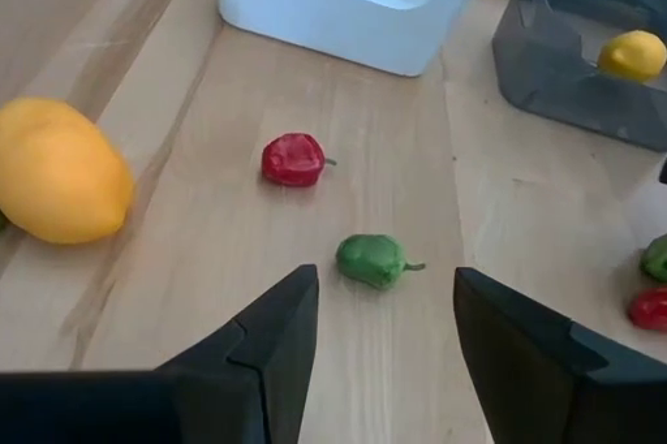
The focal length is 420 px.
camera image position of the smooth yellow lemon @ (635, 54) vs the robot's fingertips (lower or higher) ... Higher
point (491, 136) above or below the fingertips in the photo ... Above
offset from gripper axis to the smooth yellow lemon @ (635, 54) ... Right: 22.9 cm; up: 5.7 cm
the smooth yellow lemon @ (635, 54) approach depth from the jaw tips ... 28.1 cm
